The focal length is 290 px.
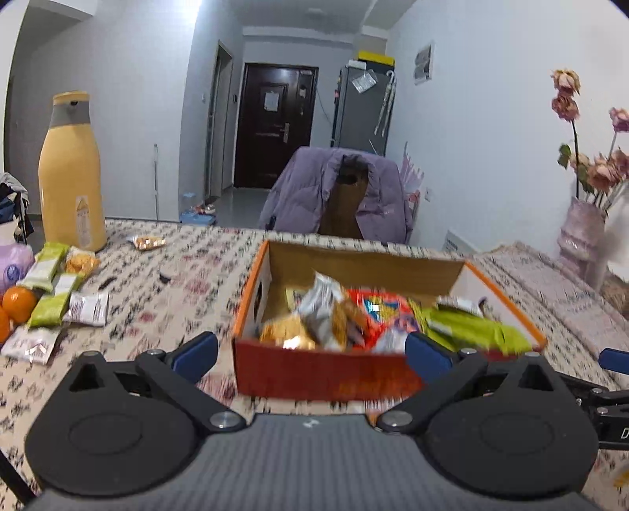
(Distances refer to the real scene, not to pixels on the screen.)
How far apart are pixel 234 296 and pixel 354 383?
0.23 m

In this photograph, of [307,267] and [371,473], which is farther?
[307,267]

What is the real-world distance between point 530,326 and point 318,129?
4.68 metres

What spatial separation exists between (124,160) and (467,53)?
9.762ft

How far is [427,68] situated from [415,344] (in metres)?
2.39

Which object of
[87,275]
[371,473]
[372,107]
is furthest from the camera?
[372,107]

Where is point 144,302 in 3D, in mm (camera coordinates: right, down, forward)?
(-229, 55, 350)

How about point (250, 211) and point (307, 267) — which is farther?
point (250, 211)

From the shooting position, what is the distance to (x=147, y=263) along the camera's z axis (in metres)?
0.45

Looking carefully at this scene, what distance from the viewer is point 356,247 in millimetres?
649

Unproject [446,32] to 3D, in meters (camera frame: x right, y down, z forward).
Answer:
(0.928, -1.594, 1.415)

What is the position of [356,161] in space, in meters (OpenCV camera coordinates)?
(0.177, -0.407, 1.131)

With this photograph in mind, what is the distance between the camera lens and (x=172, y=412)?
59 mm

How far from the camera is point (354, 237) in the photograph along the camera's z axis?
123.2 cm

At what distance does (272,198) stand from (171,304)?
0.92m

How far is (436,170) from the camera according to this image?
1.75 meters

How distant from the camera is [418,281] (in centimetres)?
45.7

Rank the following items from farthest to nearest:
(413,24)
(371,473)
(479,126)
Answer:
(413,24) > (479,126) > (371,473)

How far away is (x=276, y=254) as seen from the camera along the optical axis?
43.3 cm

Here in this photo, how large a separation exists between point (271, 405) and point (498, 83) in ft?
5.13

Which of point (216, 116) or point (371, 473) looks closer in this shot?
point (371, 473)

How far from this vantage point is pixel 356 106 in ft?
8.94

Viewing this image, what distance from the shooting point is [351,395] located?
0.811ft
